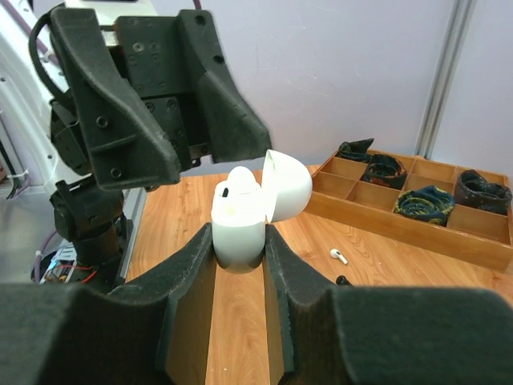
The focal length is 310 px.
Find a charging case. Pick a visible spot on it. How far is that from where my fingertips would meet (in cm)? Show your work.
Where the fingertips would meet: at (240, 231), depth ≈ 14.9 cm
Charging case: at (252, 204), depth ≈ 11.7 cm
Ahead = object depth − fingertip depth = 11.7 − 14.9 = -3.2 cm
Right of the fingertips ≈ 0.6 cm
Down from the fingertips ≈ -1.4 cm
Straight-line distance = √(ahead² + right² + down²) = √((-3.2)² + 0.6² + (-1.4)²) = 3.5 cm
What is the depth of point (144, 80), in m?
0.188
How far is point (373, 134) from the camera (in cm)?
81.6
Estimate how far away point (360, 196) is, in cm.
62.8
